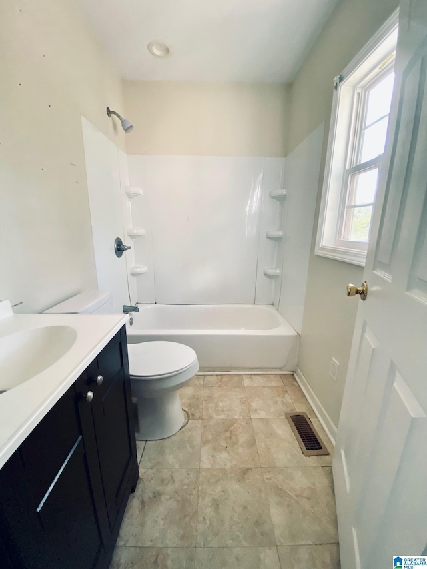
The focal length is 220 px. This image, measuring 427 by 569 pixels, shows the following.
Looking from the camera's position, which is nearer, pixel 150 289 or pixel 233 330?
pixel 233 330

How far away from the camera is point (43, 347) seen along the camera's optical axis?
771 millimetres

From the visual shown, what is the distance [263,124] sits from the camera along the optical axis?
2137 millimetres

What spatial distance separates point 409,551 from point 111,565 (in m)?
0.99

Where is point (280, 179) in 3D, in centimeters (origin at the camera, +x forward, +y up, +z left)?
(227, 106, -68)

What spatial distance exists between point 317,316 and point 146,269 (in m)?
1.69

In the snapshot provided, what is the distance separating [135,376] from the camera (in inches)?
44.4

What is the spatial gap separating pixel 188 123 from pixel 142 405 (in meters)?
2.38

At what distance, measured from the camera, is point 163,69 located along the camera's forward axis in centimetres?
186

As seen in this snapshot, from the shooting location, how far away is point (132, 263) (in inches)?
91.9

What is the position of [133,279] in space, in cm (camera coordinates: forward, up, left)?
(239, 6, 85)

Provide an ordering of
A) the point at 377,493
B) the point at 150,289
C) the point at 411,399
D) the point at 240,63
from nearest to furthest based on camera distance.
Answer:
the point at 411,399 < the point at 377,493 < the point at 240,63 < the point at 150,289

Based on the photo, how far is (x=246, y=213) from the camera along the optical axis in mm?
2348

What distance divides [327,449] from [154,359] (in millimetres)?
1105

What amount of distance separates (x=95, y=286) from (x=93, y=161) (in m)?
0.86

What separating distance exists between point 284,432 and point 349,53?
2138 mm

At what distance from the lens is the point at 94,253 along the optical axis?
5.09ft

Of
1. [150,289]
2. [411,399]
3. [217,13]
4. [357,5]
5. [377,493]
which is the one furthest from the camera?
[150,289]

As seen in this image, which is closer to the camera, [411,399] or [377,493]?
[411,399]

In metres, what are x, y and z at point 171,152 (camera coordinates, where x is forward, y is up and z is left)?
(2.18, 1.29, 0.41)

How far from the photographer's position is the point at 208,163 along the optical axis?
2.22 meters

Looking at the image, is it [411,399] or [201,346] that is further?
[201,346]

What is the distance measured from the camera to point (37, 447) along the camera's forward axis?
44cm
